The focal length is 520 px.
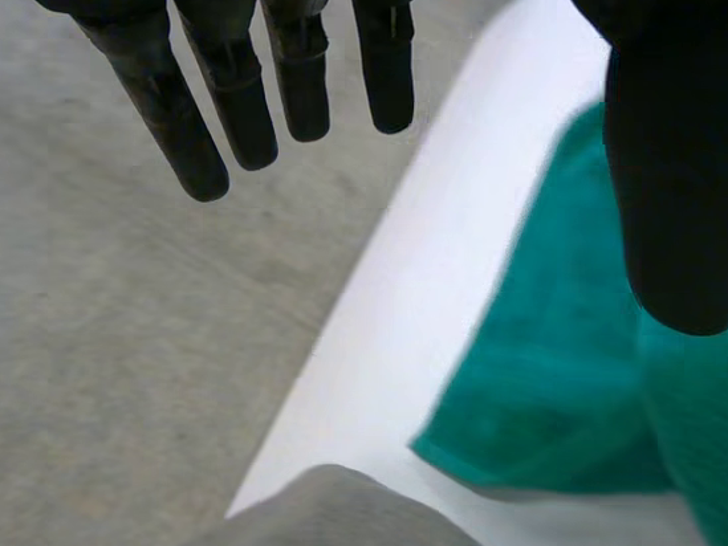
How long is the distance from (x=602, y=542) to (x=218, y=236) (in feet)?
1.930

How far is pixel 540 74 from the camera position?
60.4 centimetres

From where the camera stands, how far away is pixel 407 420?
0.427m

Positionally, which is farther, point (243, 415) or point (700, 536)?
point (243, 415)

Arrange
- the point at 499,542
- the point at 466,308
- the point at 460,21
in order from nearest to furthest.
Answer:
the point at 499,542, the point at 466,308, the point at 460,21

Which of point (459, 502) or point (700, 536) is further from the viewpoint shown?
point (459, 502)

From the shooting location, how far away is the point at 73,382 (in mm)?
612

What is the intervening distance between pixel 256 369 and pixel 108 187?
29.5 cm

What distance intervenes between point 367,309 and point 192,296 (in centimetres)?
22.9

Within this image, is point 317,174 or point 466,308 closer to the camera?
point 466,308

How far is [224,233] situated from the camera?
711 millimetres

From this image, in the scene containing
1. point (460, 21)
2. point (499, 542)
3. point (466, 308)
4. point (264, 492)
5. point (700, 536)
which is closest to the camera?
point (700, 536)

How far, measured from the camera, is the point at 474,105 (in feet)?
2.456

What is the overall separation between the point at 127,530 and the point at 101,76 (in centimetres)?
55.5

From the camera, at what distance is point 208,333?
2.250 feet

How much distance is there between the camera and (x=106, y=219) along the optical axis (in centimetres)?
64.9

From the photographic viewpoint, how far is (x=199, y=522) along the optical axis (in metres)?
0.650

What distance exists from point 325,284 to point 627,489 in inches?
22.23

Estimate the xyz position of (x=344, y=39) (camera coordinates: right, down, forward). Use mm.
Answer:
(-31, -374, 832)

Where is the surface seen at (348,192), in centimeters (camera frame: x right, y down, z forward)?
(-2.4, -12.3, 80.2)

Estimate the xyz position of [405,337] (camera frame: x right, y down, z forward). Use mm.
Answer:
(41, 64, 517)

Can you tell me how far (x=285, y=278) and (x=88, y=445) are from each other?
31.2cm

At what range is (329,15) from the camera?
826mm
